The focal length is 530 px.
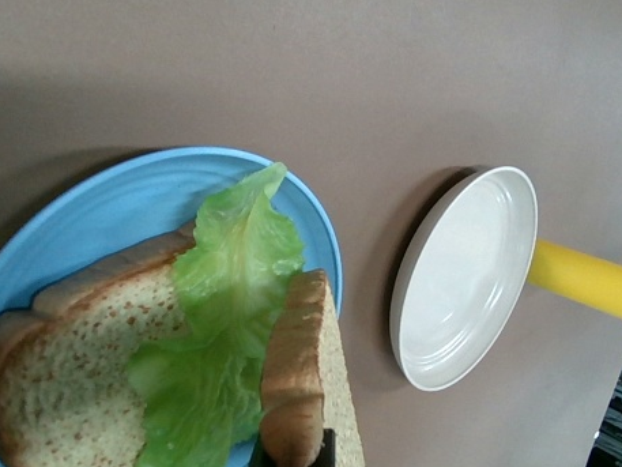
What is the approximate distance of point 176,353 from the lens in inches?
8.78

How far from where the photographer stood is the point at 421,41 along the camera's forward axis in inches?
13.35

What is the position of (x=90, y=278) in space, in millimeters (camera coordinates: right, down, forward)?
(-92, 19, 221)

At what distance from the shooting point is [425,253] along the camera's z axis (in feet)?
1.349

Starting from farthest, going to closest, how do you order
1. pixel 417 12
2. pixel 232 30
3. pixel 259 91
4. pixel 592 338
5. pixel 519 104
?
pixel 592 338, pixel 519 104, pixel 417 12, pixel 259 91, pixel 232 30

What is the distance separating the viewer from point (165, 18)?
22.6 centimetres

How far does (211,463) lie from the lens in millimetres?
225

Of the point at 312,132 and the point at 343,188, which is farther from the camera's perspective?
the point at 343,188

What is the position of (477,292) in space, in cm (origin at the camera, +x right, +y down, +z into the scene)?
(15.8, 5.6, 49.5)

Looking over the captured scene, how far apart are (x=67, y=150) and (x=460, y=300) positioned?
14.43 inches

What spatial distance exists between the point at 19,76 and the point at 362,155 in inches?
7.72

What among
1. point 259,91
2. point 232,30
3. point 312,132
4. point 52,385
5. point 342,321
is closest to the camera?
point 52,385

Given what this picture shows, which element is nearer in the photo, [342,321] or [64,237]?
[64,237]

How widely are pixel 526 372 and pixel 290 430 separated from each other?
0.654m

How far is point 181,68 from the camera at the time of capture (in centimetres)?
23.7

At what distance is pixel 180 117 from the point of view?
0.801 feet

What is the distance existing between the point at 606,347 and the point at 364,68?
921 mm

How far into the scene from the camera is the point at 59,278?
222 mm

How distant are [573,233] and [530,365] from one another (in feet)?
0.619

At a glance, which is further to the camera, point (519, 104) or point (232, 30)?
point (519, 104)

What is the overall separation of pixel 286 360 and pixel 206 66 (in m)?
0.153

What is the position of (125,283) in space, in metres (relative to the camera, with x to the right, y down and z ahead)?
(-0.078, 0.021, 0.224)

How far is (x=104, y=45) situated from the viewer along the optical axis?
0.213 meters
